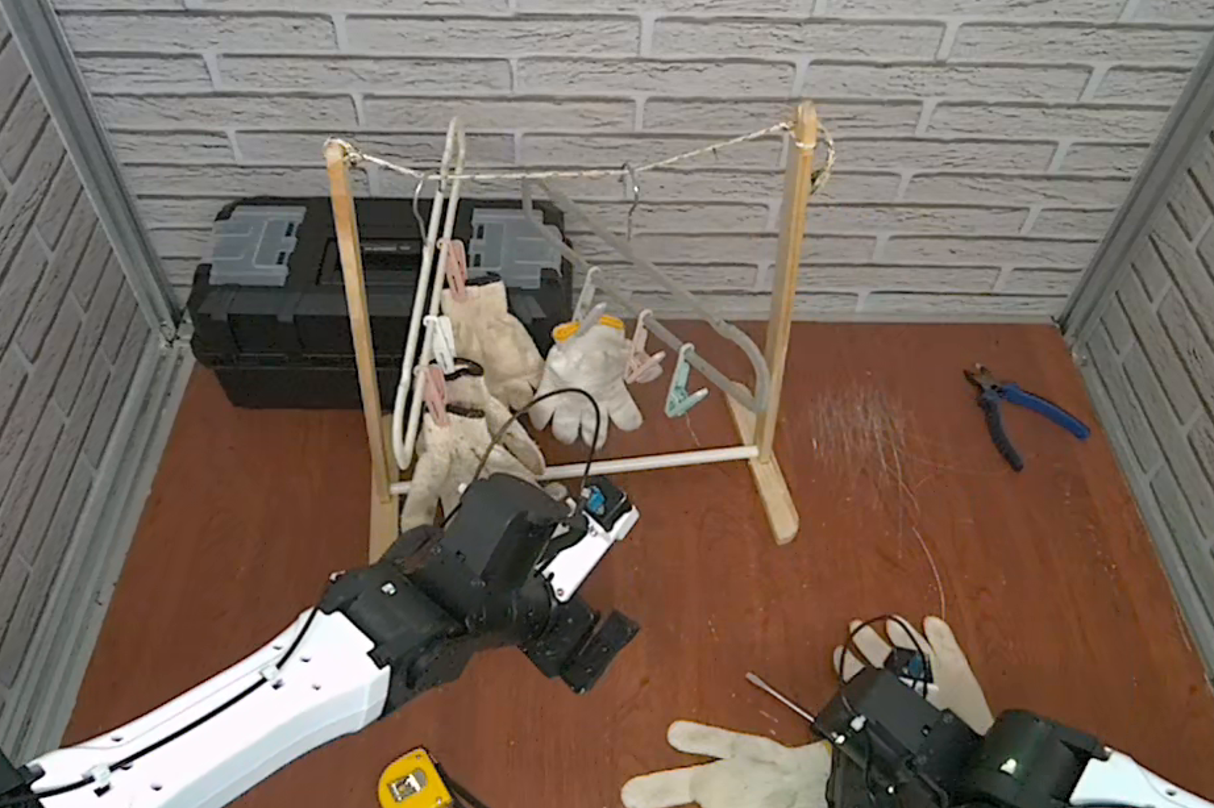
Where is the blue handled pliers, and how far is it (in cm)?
(994, 394), 114.7 cm
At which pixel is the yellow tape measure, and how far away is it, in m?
(414, 786), 0.833 m
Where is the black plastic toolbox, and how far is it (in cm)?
(266, 319), 100.5 cm
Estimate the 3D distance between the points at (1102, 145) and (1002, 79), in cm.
16.1
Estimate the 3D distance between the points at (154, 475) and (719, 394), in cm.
66.4
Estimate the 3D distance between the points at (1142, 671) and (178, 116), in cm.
115.7
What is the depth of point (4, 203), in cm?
91.9
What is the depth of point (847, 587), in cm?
99.5
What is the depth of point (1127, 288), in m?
1.174
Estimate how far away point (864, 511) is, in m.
1.051
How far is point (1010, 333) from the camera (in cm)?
121.6
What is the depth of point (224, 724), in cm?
48.5
